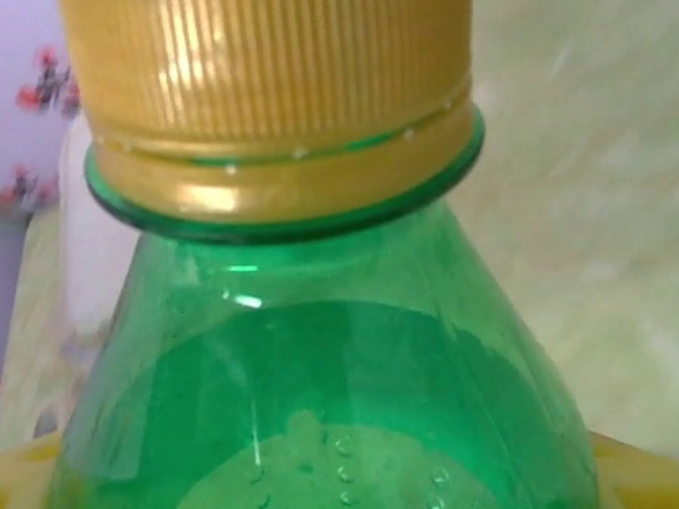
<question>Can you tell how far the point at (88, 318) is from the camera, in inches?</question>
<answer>Maybe 17.3 in.</answer>
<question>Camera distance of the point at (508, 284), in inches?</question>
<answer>I'd say 13.5 in.</answer>
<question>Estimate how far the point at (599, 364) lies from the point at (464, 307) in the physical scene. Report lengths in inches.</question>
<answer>About 10.3 in, straight-line.</answer>
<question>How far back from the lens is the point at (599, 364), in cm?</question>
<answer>Around 30.3 cm.</answer>
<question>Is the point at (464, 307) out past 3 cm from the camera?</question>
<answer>Yes</answer>
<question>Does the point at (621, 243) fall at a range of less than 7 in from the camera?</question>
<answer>No</answer>
